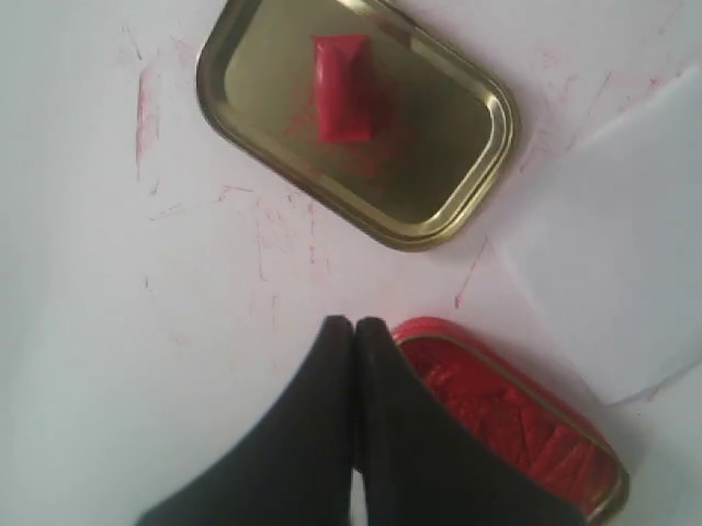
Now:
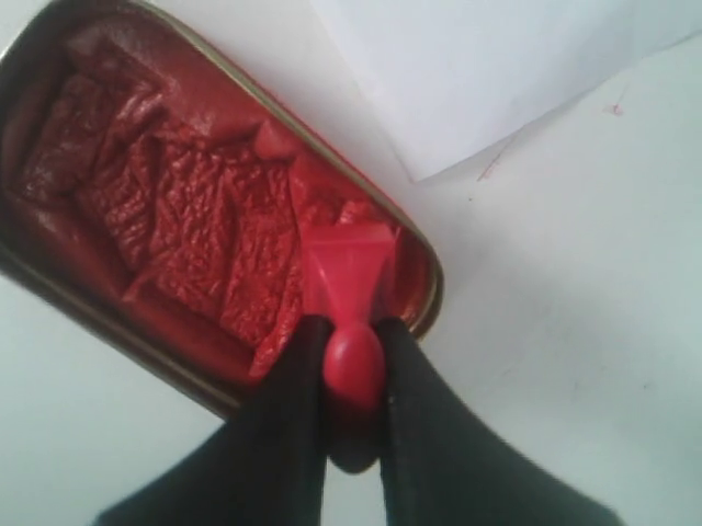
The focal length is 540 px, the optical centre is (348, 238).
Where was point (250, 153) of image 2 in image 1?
[494, 398]
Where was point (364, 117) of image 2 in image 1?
[565, 368]
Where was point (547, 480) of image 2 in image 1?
on the gripper
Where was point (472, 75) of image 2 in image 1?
[637, 341]
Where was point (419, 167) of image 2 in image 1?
[603, 396]
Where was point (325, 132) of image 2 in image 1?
[538, 378]
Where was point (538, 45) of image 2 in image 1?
[682, 322]
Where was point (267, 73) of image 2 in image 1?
[500, 347]
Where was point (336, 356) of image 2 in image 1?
moved
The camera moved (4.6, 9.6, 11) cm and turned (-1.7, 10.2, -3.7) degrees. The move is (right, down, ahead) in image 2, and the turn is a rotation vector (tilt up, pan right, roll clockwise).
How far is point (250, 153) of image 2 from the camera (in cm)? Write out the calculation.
In image 1: (494, 398)
Lens distortion: small
Without the rotation = (494, 398) rotated by (1.7, -10.2, 3.7) degrees = (384, 382)
Shift in y = 382 − 153 = 229 px
Pixels from centre = 382 − 238 = 144 px
Depth = (focal length × move down − pixels from centre × move ahead) / shift = (540 × 9.6 − 144 × 11) / 229 = (5184 − 1584) / 229 = 3600 / 229 = 15.7 cm
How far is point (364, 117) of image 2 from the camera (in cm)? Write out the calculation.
In image 1: (565, 368)
Lens distortion: small
Without the rotation = (565, 368) rotated by (1.7, -10.2, 3.7) degrees = (451, 355)
Shift in y = 355 − 117 = 238 px
Pixels from centre = 355 − 238 = 117 px
Depth = (focal length × move down − pixels from centre × move ahead) / shift = (540 × 9.6 − 117 × 11) / 238 = (5184 − 1287) / 238 = 3897 / 238 = 16.4 cm
